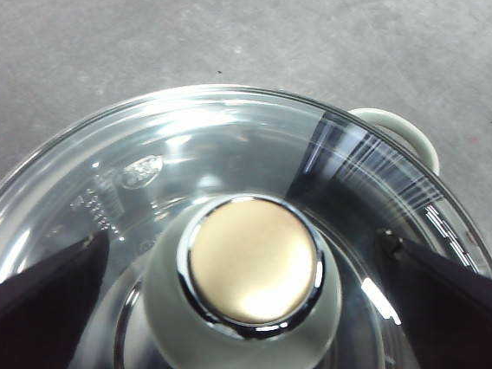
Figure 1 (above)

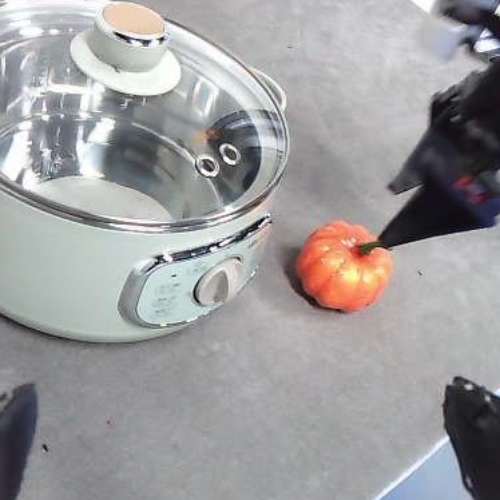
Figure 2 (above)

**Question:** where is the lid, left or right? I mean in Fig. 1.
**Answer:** left

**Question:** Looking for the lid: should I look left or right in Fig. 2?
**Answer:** left

